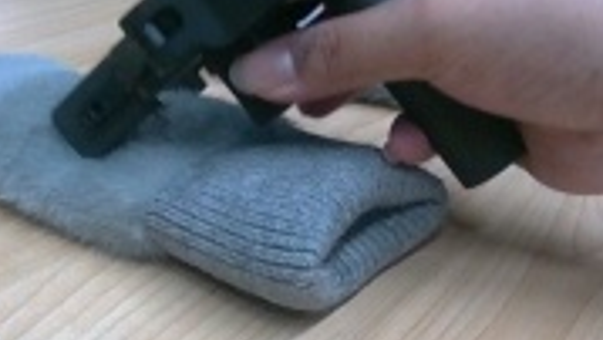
What's the 3D distance the surface at <439, 308> to the surface at <186, 190>? Roughly is fine. Don't use digits. Eight centimetres.
What's the 3D distance the surface at <244, 190> to the surface at <281, 331>? Roughly is fine. Don't use digits. Four centimetres.
What's the 3D distance the surface at <496, 186> to the surface at <48, 321>? Roughly is fine. Don't use digits. Eighteen centimetres.
Depth of the surface at <281, 331> from the viewer? Roughly is fine. Don't use digits. Twenty-one centimetres.
Give me the depth of the surface at <244, 190>. Roughly is fine. Don't use digits. Twenty-two centimetres.
Estimate the distance between the camera and the surface at <48, 321>. Roughly is fine. Don't use digits. Twenty centimetres.
